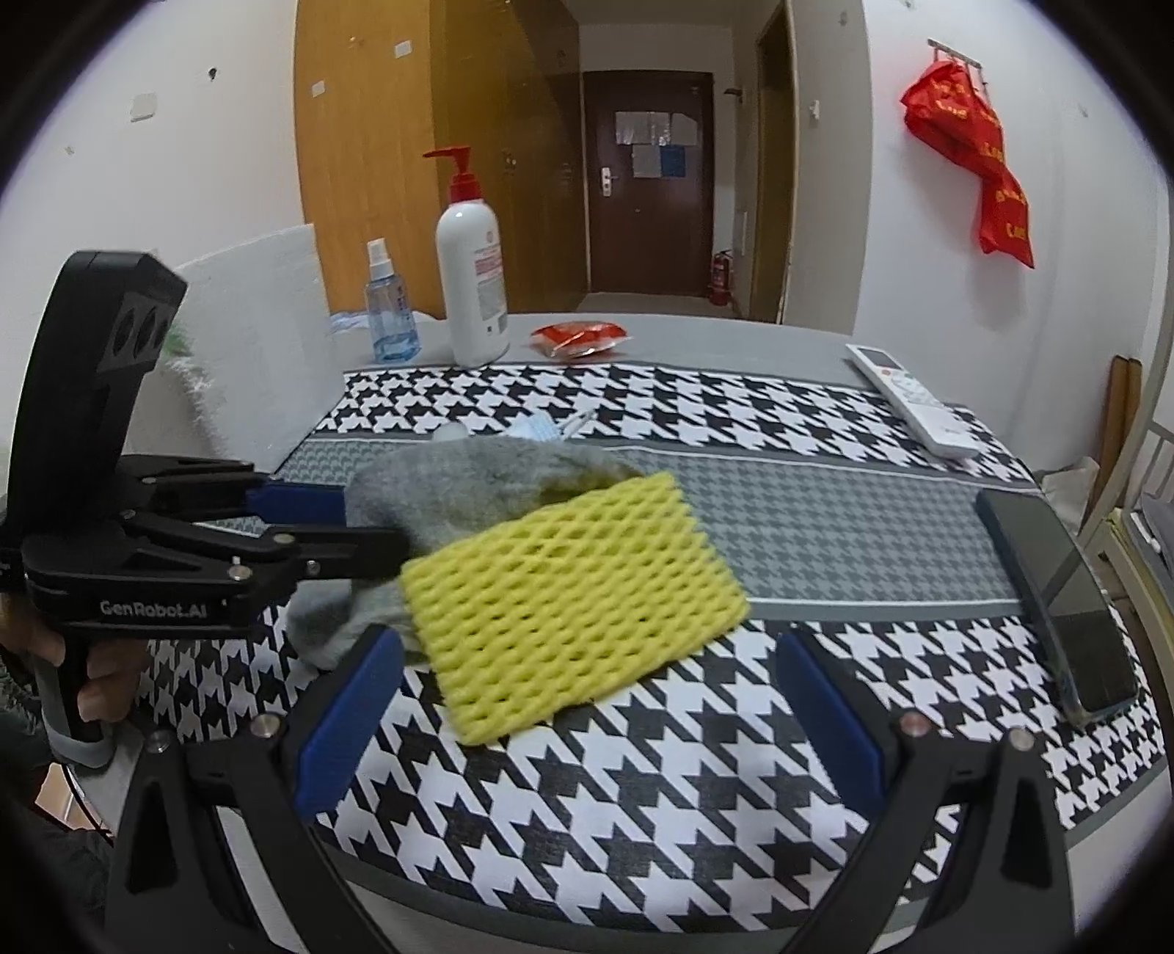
Moving a pointer rightward across the image, is the sponge reached after the white remote?
A. yes B. no
=> B
If the sponge tows the white remote behind it, which way is the pair heading in the image, right or left?
A. right B. left
=> B
To make the sponge as far from the camera as the white remote, which way would the sponge need to move, toward the camera or away from the camera?
A. toward the camera B. away from the camera
=> B
Moving straight from the camera at a steady speed, which of the sponge or the white remote would be reached later?
A. the white remote B. the sponge
=> A
